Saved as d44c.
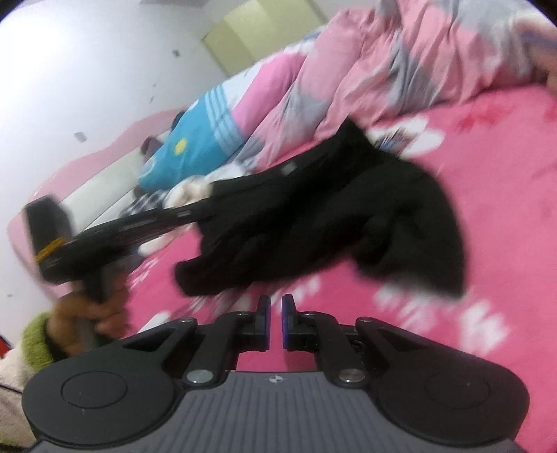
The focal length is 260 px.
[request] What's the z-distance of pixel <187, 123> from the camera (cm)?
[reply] Around 83.2 cm.
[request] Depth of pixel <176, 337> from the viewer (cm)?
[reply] Around 7.4 cm.
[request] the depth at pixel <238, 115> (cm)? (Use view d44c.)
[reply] Around 75.1 cm.
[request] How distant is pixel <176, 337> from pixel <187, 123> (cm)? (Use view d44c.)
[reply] Around 92.7 cm.
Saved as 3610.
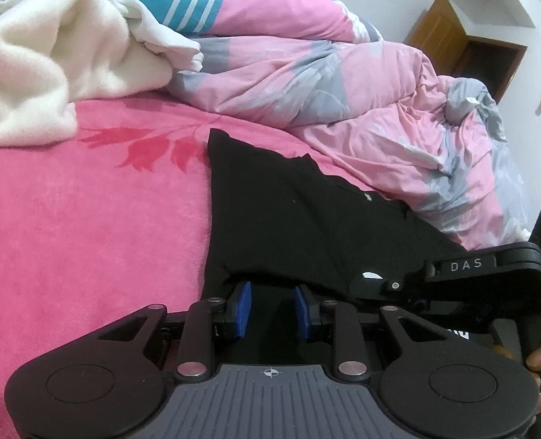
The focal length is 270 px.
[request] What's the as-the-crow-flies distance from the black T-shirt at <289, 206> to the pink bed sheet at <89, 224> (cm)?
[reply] Around 16.8 cm.
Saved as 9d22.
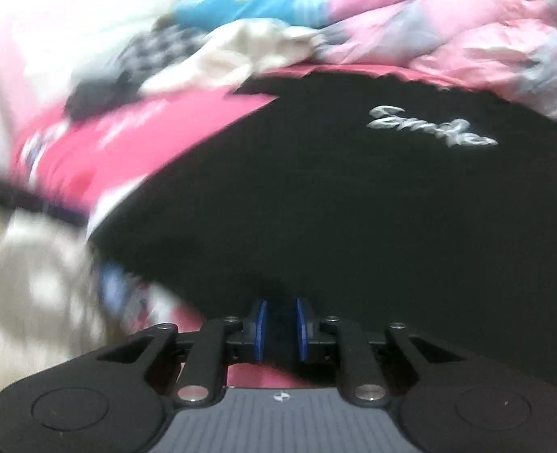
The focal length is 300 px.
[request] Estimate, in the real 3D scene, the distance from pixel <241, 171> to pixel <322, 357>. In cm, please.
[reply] Around 23.0 cm.
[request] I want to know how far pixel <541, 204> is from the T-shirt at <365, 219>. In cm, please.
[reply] Around 19.2 cm.
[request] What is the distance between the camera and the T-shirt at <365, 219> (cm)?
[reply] Around 22.0 cm.
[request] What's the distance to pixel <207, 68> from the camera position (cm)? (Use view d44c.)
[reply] Around 190.6 cm.
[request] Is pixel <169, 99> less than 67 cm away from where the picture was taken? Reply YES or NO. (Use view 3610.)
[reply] YES.
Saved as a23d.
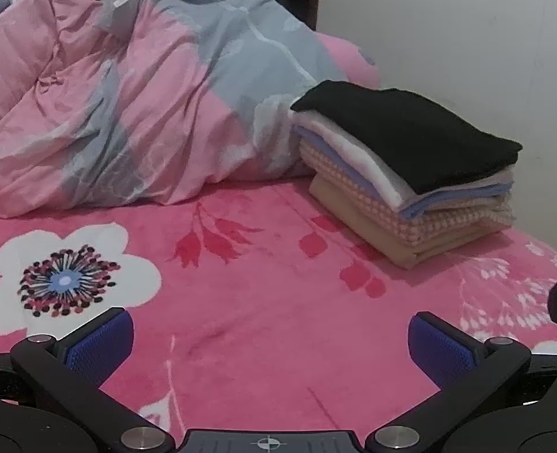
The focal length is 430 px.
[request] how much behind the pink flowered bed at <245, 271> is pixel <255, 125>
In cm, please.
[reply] Around 15.7 cm.
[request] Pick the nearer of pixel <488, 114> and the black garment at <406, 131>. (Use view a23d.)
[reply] The black garment at <406, 131>.
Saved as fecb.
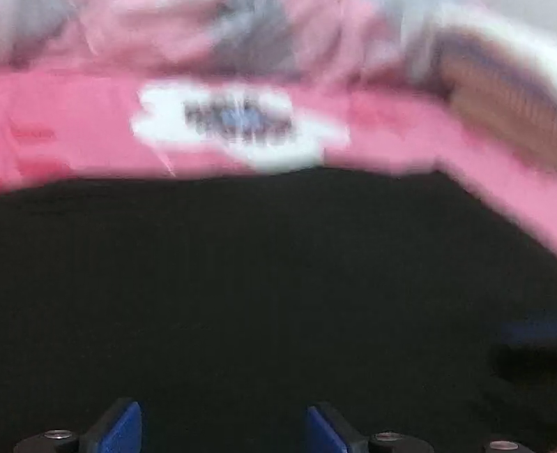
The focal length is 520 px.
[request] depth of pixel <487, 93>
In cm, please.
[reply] Around 72.4 cm.
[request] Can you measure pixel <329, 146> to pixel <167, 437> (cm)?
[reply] Around 39.1 cm.
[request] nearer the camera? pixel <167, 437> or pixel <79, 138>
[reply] Pixel <167, 437>.
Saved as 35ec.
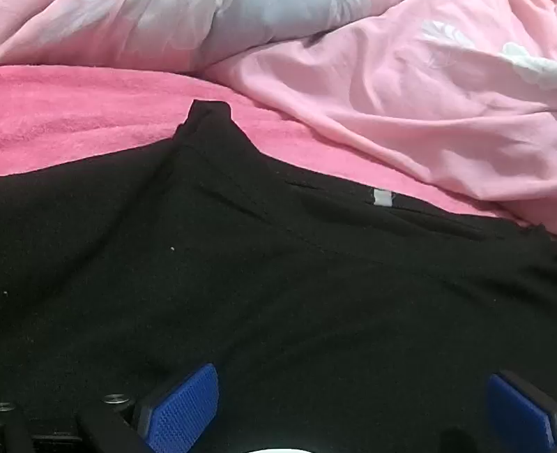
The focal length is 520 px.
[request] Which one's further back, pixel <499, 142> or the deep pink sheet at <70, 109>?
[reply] Pixel <499, 142>.
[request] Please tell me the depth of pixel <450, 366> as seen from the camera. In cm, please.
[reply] Around 16.8 cm.
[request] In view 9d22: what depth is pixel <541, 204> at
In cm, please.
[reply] Around 21.2 cm.
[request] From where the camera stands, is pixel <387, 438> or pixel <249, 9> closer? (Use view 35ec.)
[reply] Pixel <387, 438>.
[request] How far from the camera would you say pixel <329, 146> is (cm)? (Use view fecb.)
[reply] Around 52.3 cm.
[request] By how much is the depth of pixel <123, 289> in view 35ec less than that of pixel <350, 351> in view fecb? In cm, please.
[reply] 8.8 cm.
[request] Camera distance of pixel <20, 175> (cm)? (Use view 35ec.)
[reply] Around 14.9 cm.
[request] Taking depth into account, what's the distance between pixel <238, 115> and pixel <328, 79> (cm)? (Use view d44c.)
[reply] Around 30.2 cm.
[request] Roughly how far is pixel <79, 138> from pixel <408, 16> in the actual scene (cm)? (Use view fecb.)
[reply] Around 56.6 cm.
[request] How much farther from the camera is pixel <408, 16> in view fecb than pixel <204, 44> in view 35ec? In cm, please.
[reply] 44.8 cm.
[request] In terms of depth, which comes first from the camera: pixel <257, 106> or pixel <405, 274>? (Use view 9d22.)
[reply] Pixel <405, 274>.
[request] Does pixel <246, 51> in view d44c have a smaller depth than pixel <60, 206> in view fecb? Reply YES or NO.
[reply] NO.
